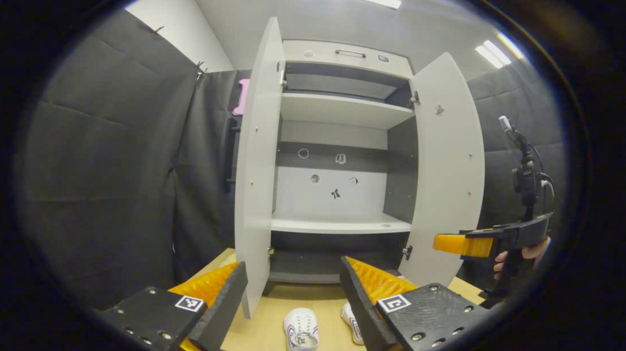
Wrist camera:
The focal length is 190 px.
Going straight from the shoe cabinet at pixel x=337, y=137 to the point at x=246, y=136 covers 0.593 m.
The shoe cabinet at pixel x=337, y=137 has a depth from the camera of 0.796 m.
The point at x=304, y=196 sits 0.786 m from the camera.
The extra depth of the point at x=205, y=93 over the point at x=246, y=136 is 0.555 m.
From the point at x=189, y=234 to the point at x=368, y=172 it is 0.957 m.
The distance from the camera to the point at x=304, y=239 comes out to 0.748 m.
The point at x=368, y=172 lies at roughly 0.801 m from the camera.
